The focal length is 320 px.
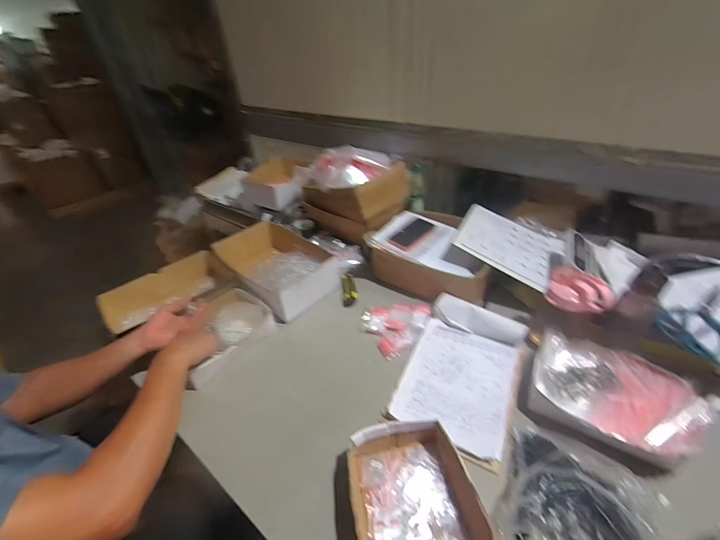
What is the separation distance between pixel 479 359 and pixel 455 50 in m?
0.842

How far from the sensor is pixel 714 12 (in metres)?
0.661

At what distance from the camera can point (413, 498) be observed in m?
0.530

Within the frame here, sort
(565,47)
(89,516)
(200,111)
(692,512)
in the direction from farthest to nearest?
(200,111)
(565,47)
(692,512)
(89,516)

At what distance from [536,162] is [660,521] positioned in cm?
103.7

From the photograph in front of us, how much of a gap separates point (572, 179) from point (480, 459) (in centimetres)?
88.9

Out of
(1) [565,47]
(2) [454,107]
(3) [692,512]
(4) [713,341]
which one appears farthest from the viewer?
(2) [454,107]

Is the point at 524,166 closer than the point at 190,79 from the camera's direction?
Yes

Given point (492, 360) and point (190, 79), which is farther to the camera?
point (190, 79)

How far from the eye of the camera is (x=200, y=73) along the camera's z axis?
7.442 ft

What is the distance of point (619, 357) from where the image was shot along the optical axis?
651 millimetres

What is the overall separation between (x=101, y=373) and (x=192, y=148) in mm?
2158

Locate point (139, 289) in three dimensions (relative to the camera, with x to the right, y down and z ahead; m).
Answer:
(-0.624, 0.054, 0.917)

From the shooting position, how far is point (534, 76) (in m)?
0.841

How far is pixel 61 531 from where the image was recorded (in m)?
0.392

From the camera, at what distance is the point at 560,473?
459 mm

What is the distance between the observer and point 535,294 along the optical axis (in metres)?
0.815

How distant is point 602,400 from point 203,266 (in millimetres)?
1061

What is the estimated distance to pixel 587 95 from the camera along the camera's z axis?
804mm

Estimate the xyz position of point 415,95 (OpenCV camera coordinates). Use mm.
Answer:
(176, -560, 1039)

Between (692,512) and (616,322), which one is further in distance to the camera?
(616,322)

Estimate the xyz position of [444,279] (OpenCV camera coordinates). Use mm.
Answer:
(220, 25, 849)

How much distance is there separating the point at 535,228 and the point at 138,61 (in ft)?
8.573
